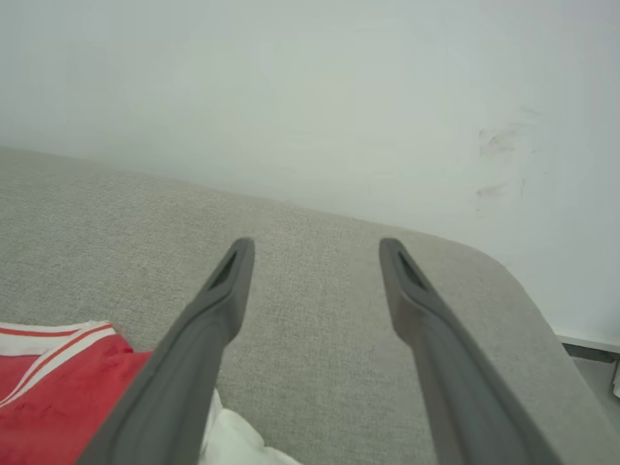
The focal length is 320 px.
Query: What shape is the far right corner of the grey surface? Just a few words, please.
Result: Rounded, smoothly curved
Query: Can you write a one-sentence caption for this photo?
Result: Two dark gripper fingers reach over a grey surface with red and white fabric at the lower left.
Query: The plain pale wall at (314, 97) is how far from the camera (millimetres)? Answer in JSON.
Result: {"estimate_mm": 506}
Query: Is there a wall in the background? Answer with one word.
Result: Yes
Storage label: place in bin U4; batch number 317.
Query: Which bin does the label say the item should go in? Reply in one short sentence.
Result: It should go in bin U4.
